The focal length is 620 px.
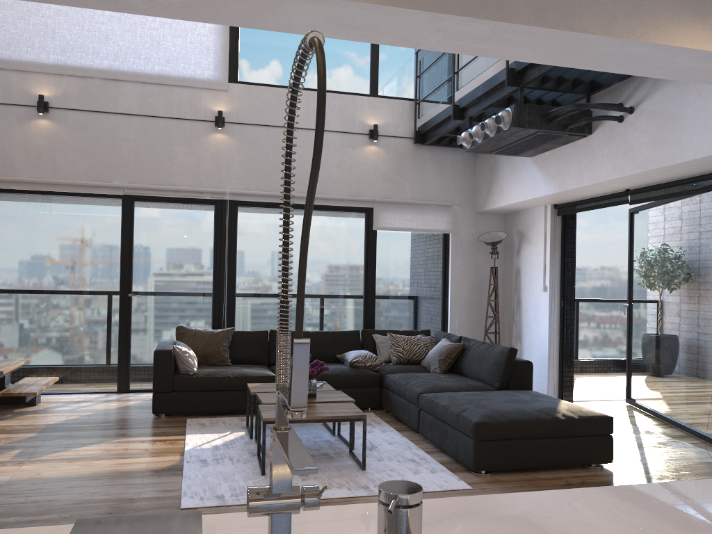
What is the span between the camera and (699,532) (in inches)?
48.0

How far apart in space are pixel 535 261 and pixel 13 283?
212 inches

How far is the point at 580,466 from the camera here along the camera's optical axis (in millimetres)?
4079

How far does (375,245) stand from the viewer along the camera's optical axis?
278 inches

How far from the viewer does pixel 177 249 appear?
6538mm

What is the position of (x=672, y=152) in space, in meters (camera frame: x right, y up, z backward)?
(2.19, 0.86, -4.27)

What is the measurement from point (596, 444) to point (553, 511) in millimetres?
2998

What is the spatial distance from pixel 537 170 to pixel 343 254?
2295mm

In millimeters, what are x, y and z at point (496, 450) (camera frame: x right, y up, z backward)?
(878, -1087, -3844)

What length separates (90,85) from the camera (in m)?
6.25

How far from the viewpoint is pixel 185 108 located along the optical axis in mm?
6486

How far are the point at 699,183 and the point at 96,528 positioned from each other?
4.84m

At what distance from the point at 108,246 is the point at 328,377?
2.71m

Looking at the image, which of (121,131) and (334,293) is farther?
(334,293)

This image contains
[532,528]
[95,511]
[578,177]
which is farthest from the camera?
[578,177]

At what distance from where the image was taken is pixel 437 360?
5741 mm

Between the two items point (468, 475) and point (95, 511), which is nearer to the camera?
point (95, 511)

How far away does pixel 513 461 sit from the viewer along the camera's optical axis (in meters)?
3.87

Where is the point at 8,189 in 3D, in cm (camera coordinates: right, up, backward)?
(-344, 86, -611)

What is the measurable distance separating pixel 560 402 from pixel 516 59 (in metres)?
2.50

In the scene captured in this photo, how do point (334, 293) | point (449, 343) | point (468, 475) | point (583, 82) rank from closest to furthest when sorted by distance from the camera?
point (468, 475)
point (583, 82)
point (449, 343)
point (334, 293)

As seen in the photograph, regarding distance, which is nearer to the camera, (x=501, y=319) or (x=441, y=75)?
(x=441, y=75)

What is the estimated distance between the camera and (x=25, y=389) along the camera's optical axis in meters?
5.46
